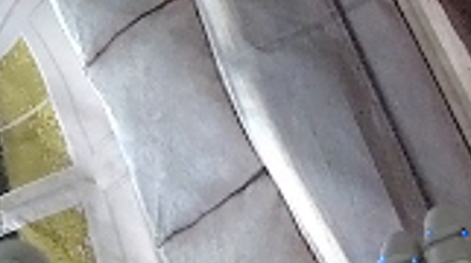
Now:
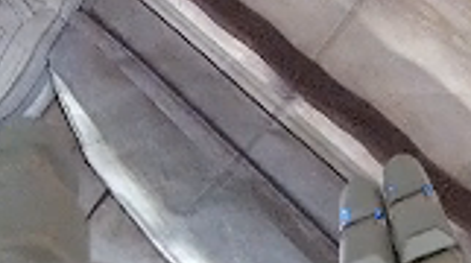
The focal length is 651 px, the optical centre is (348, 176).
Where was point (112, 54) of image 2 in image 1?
out of view
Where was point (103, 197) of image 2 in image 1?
out of view
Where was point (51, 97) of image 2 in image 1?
out of view
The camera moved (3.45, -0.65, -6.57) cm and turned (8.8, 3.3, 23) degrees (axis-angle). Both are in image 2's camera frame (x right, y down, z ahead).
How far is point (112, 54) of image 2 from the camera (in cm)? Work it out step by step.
Same point in image 1: out of view, so can't triangulate
Depth by eye ≈ 75.7 cm
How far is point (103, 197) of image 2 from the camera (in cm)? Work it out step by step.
Same point in image 1: out of view, so can't triangulate
Depth by eye ≈ 70.5 cm
